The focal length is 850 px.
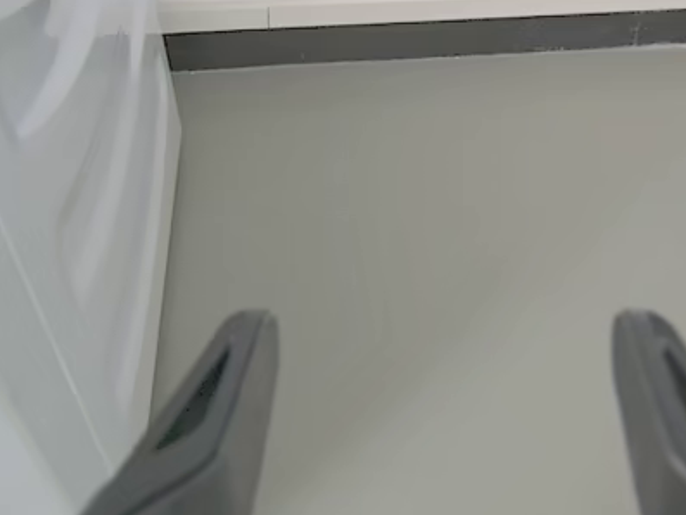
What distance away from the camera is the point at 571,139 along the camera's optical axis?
841mm

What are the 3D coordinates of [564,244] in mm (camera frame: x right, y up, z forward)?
(192, 12, 734)

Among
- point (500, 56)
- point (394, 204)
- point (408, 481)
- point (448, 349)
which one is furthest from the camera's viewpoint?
point (500, 56)

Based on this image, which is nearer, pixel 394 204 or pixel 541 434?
pixel 541 434

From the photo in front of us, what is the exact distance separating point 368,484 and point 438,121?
0.425 m

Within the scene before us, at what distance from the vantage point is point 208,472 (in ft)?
0.289

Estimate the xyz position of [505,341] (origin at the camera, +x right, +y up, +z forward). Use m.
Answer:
(0.126, -0.065, 0.658)

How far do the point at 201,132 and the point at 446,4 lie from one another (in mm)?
284

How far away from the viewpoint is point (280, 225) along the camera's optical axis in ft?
2.531

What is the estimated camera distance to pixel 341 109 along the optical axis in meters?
0.897

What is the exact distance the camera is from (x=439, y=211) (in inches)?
30.44

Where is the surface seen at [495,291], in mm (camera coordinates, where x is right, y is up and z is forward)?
(124, -27, 698)

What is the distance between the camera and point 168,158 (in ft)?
2.652

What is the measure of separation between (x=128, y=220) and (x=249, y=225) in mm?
173

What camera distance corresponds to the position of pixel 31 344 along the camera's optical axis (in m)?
0.390

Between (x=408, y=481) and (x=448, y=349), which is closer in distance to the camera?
(x=408, y=481)

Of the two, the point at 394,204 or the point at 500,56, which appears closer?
the point at 394,204

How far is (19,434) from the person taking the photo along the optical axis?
1.232 feet

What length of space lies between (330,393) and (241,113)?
0.378 m

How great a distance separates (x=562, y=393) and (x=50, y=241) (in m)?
0.373

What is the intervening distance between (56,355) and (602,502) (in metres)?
0.355

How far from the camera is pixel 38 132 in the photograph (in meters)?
0.426

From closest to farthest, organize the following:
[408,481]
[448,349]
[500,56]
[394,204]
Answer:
[408,481], [448,349], [394,204], [500,56]
